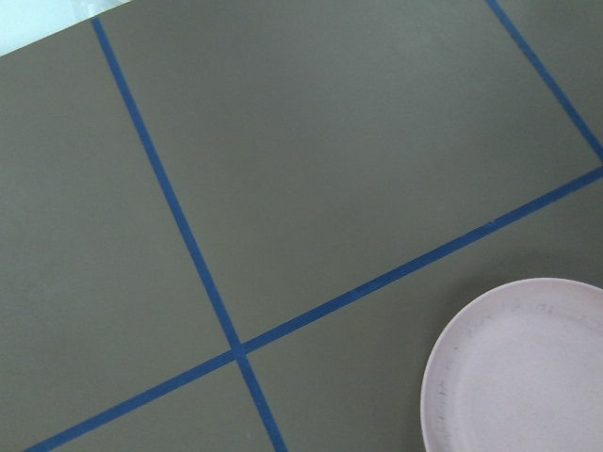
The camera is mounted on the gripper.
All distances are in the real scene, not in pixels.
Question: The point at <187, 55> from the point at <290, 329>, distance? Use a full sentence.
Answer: The direct distance between the point at <187, 55> and the point at <290, 329> works out to 30.9 cm.

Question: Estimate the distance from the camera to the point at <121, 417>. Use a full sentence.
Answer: Seen from the camera, the point at <121, 417> lies at a depth of 39.4 cm.

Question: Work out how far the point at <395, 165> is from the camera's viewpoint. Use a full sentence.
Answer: The estimated depth of the point at <395, 165> from the camera is 42.7 cm.

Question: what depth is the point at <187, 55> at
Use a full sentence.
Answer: The camera sees the point at <187, 55> at a depth of 47.2 cm.

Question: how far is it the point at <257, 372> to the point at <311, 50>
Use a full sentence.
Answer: The straight-line distance between the point at <257, 372> and the point at <311, 50> is 32.9 cm.

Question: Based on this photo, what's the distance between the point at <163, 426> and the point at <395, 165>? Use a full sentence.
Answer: As the crow flies, the point at <163, 426> to the point at <395, 165> is 32.2 cm.

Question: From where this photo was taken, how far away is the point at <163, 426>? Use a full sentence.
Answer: Looking through the camera, the point at <163, 426> is about 39.0 cm away.

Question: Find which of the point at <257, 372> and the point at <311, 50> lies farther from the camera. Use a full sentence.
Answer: For the point at <257, 372> versus the point at <311, 50>, the deeper object is the point at <311, 50>.

